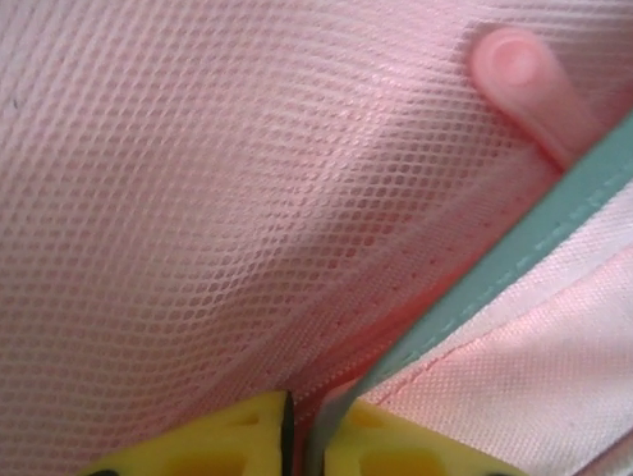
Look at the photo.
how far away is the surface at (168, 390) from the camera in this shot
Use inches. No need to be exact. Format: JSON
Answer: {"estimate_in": 4}
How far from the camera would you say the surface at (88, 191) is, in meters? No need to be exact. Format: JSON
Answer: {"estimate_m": 0.08}
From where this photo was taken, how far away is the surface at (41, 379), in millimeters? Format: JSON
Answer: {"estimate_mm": 83}
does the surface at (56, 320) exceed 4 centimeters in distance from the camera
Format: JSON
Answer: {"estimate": true}
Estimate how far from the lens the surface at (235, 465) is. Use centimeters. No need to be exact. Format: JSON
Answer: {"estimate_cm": 7}
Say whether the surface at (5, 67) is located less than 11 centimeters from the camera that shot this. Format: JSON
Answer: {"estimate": true}
